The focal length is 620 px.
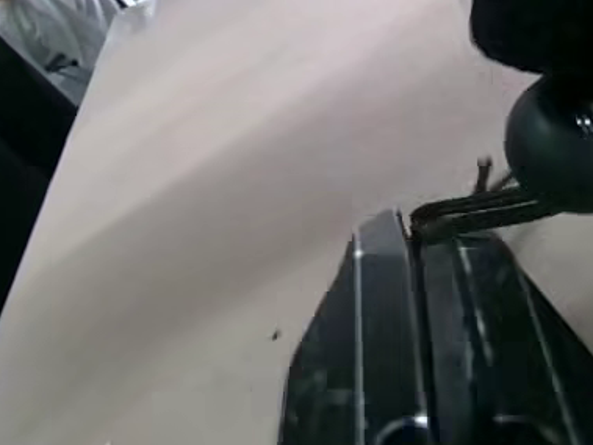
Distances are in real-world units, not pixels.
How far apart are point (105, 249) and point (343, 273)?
21.1 centimetres

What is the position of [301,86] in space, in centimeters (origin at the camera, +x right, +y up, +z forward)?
(0.2, 6.0, 26.9)

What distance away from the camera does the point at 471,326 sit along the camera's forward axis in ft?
0.215

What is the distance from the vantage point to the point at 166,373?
185mm

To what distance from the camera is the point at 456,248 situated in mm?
78

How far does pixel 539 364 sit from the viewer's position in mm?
62

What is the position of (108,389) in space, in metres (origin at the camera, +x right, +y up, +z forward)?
(-0.056, -0.050, 0.196)

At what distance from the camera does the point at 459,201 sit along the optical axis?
0.092m

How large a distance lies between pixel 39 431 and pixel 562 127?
0.191m

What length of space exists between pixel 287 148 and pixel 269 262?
0.061m

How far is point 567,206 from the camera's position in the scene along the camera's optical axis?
2.66 inches

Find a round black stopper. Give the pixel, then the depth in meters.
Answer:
(584, 146), 0.067 meters

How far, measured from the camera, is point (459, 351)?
0.209 ft

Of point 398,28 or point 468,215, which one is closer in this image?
point 468,215

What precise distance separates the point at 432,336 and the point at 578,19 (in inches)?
1.43

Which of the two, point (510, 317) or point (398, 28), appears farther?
point (398, 28)

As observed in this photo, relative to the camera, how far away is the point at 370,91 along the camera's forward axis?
0.230 m
